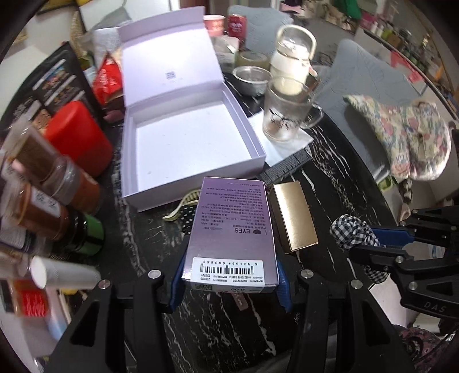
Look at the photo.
More than 0.9 inches wide: is that true of the purple carton?
Answer: Yes.
Depth to the purple carton, please. A rough figure will do.
Answer: 4 inches.
